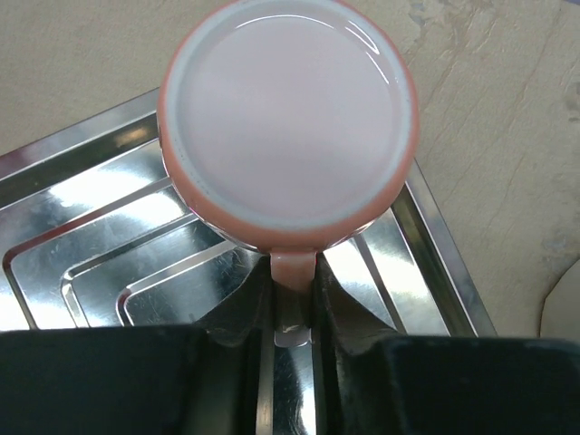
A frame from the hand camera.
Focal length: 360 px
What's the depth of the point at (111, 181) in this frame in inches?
7.3 inches
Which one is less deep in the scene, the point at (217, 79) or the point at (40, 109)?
the point at (217, 79)
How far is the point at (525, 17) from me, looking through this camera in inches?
7.9 inches
